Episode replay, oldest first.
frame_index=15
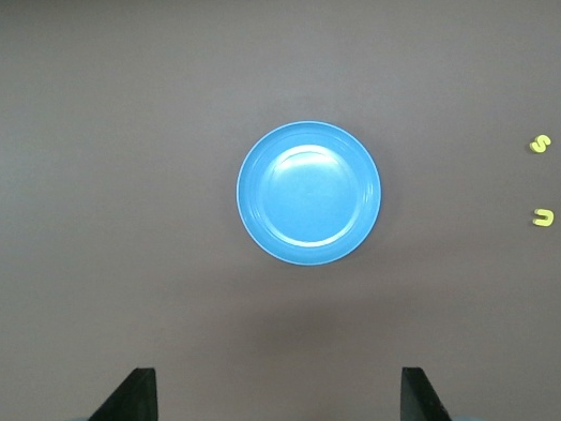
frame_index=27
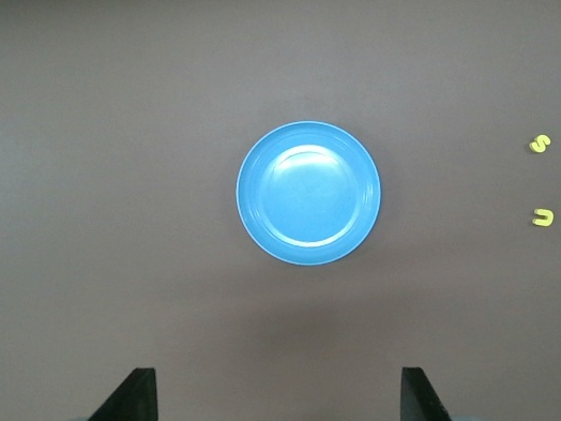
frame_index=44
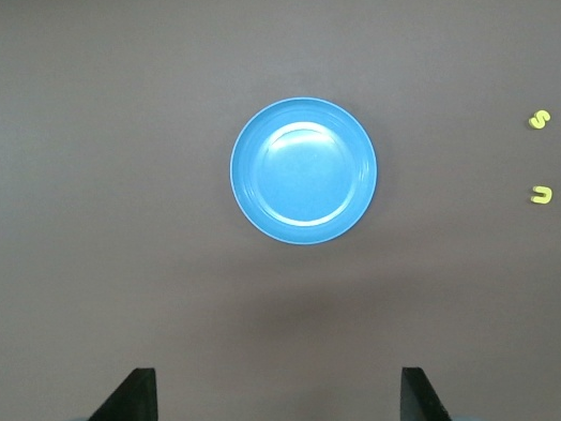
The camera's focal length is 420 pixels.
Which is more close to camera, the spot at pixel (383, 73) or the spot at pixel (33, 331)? spot at pixel (383, 73)
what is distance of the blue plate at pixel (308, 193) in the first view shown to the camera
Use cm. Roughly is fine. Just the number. 58
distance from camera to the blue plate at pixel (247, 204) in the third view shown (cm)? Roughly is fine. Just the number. 58
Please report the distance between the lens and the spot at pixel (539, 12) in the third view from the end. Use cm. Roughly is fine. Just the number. 54
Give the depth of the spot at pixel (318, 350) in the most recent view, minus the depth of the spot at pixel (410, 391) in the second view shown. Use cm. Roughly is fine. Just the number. 48
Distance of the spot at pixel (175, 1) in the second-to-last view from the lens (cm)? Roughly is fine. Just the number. 58
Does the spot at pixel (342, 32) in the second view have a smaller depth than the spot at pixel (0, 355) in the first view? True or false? True.
